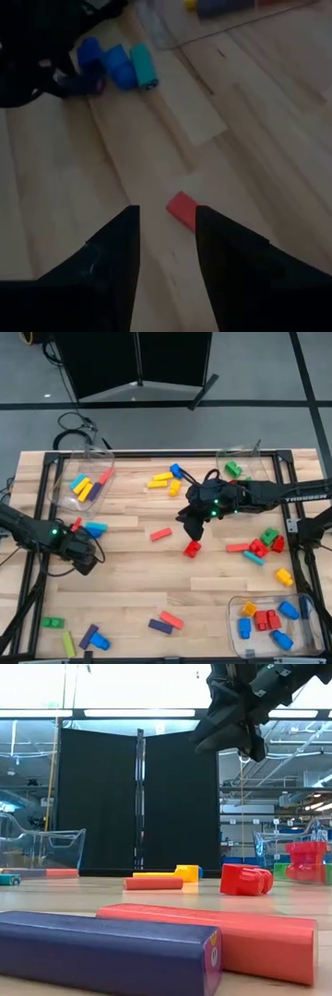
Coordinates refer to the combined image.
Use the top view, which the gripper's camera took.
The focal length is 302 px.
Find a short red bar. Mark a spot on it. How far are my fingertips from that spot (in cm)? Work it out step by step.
Where the fingertips would meet: pixel (170, 218), depth ~ 10.9 cm
Short red bar: pixel (182, 209), depth ~ 29.7 cm
Ahead = object depth - fingertip depth = 29.7 - 10.9 = 18.8 cm
Right of the fingertips ~ 3.0 cm
Down from the fingertips ~ 2.3 cm
Total distance = sqrt(ahead**2 + right**2 + down**2) = sqrt(18.8**2 + 3.0**2 + 2.3**2) = 19.2 cm
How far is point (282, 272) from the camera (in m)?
0.062
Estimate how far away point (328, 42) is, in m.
0.332
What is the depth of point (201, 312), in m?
0.264
